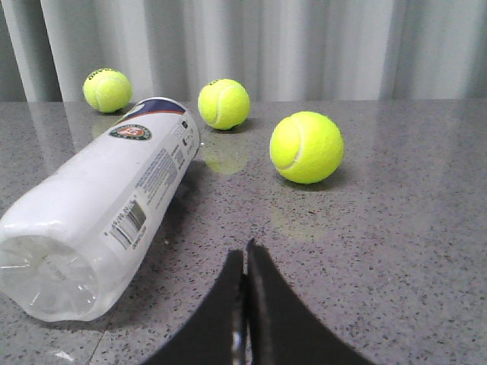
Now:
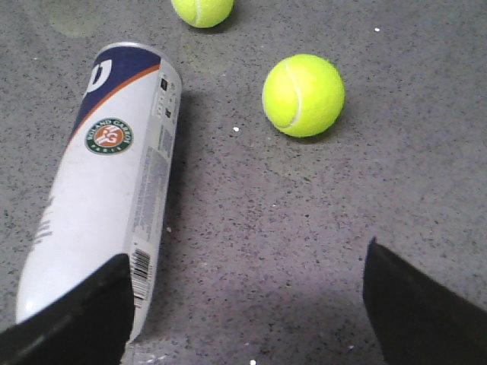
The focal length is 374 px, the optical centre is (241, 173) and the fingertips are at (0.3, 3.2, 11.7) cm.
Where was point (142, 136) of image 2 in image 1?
[159, 139]
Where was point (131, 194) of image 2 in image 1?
[140, 164]
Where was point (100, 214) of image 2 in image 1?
[109, 166]
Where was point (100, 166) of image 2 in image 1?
[117, 143]
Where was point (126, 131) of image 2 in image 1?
[146, 132]
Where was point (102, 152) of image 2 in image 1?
[122, 137]
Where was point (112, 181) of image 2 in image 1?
[126, 152]
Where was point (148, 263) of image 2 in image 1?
[143, 222]
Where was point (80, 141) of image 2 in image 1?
[105, 133]
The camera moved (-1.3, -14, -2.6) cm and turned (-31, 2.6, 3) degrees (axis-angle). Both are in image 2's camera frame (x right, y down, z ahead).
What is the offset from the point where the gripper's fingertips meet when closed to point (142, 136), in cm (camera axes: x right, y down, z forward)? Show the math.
In image 1: (159, 139)
Lens distortion: small
With the camera's turn undone = (159, 139) rotated by (31, -2.6, -3) degrees = (111, -96)
Parallax in y = -96 − 136 = -232 px
Pixels from centre = -96 − 173 = -269 px
Depth = (focal length × move down − pixels from centre × move ahead) / parallax = (374 × (-14) − (-269) × (-2.6)) / (-232) = (-5236 − 699.4) / (-232) = -5935.4 / (-232) = 25.6 cm
Right of the camera = (x − centre x) × depth / focal length = (142 − 241) × 25.6 / 374 = -6.8 cm
Down from the camera = (y − centre y) × depth / focal length = (136 − 173) × 25.6 / 374 = -2.5 cm
From the fingertips = (right, down, depth) − fingertips = (-6.8, -2.5, 25.6) − (0.3, 3.2, 11.7) = (-7.1, -5.7, 13.9) cm
Between the fingers? no
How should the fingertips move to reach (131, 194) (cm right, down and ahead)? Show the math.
In image 1: (140, 164)
Lens distortion: small
With the camera's turn undone = (140, 164) rotated by (31, -2.6, -3) degrees = (95, -58)
Parallax in y = -58 − 194 = -252 px
Pixels from centre = -58 − 173 = -231 px
Depth = (focal length × move down − pixels from centre × move ahead) / parallax = (374 × (-14) − (-231) × (-2.6)) / (-252) = (-5236 − 600.6) / (-252) = -5836.6 / (-252) = 23.2 cm
Right of the camera = (x − centre x) × depth / focal length = (131 − 241) × 23.2 / 374 = -6.8 cm
Down from the camera = (y − centre y) × depth / focal length = (194 − 173) × 23.2 / 374 = 1.3 cm
From the fingertips = (right, down, depth) − fingertips = (-6.8, 1.3, 23.2) − (0.3, 3.2, 11.7) = (-7.1, -1.9, 11.5) cm
Between the fingers? no
